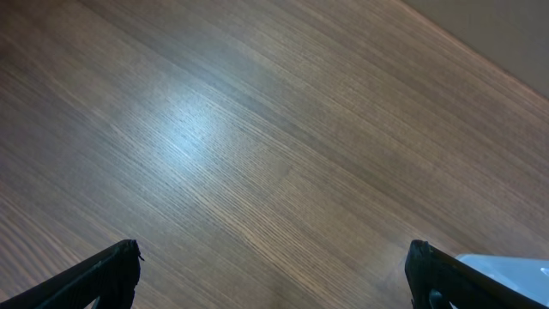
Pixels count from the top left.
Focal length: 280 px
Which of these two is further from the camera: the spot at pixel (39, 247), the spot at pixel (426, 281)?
spot at pixel (39, 247)

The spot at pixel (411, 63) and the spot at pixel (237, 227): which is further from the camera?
spot at pixel (411, 63)

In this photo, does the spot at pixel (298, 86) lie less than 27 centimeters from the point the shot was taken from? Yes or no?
No

